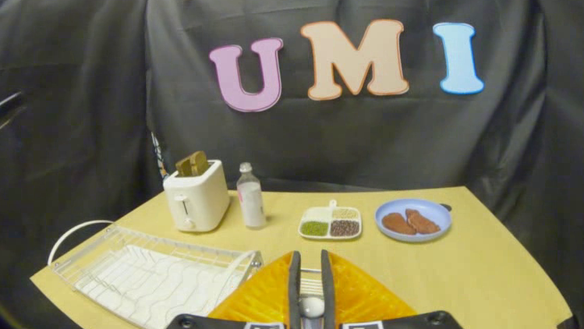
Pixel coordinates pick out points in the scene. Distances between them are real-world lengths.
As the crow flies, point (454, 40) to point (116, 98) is one hundred thirty-three centimetres.
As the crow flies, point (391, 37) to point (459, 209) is sixty-seven centimetres.
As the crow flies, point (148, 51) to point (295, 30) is sixty-nine centimetres.
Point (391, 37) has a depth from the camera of seventy-two centimetres.
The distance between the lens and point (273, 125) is ninety-four centimetres.
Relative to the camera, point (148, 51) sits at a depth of ninety-three centimetres.
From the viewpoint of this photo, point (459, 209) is sixty centimetres away.
